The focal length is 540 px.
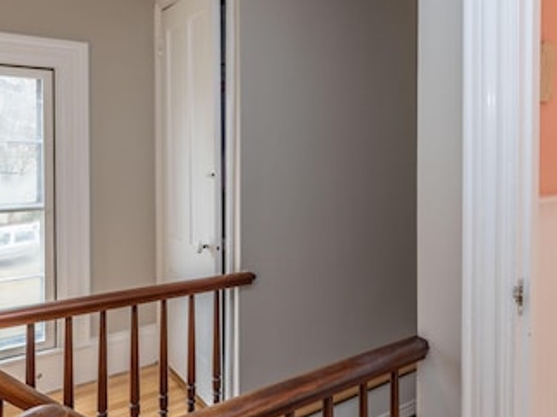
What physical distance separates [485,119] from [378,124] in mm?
1744

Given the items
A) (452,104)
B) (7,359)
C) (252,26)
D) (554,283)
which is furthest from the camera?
(7,359)

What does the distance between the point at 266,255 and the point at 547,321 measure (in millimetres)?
1278

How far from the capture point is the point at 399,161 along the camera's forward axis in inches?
119

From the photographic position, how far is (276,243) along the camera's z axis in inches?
102

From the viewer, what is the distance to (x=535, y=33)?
3.88 feet

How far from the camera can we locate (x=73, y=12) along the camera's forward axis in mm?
2954

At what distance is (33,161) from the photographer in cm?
299

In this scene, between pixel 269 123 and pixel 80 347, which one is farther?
pixel 80 347

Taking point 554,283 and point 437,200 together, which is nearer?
point 437,200

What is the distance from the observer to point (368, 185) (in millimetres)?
2886

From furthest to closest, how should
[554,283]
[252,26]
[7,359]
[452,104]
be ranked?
[7,359] > [252,26] > [554,283] > [452,104]

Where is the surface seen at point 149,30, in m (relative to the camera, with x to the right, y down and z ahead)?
(-0.69, -0.99, 3.16)

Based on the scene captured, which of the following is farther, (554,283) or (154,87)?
(154,87)

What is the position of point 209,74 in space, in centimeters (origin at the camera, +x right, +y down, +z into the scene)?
(-30, -62, 260)

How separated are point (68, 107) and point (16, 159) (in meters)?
0.35

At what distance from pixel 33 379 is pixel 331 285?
1.33 m

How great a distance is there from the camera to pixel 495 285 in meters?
1.20

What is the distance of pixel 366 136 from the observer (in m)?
2.86

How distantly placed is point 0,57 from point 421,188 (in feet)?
7.53

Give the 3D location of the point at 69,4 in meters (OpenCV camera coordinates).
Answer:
(-1.02, -1.03, 2.94)

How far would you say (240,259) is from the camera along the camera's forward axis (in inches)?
97.8

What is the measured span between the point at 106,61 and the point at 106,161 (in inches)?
20.8
